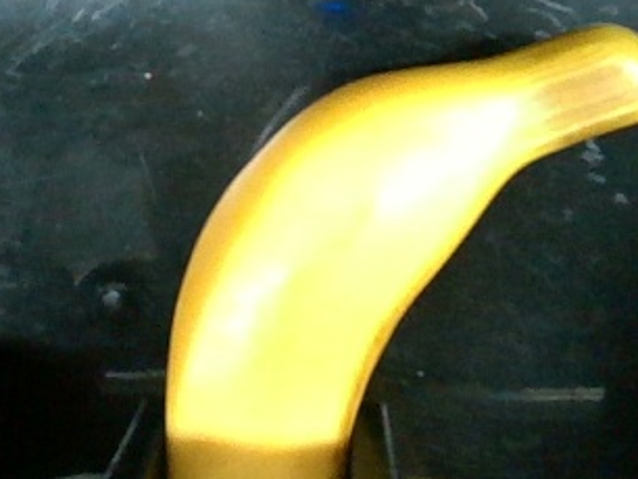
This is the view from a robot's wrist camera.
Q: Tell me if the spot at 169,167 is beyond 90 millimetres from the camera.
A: Yep.
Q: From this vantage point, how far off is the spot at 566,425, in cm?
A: About 18.6 centimetres.
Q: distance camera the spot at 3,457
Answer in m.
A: Looks like 0.197 metres.
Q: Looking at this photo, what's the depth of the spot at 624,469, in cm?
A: I'd say 18.9 centimetres.
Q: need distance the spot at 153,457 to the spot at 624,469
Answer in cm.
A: They're about 11.0 centimetres apart.
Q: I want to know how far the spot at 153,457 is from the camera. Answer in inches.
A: The depth is 5.6 inches.
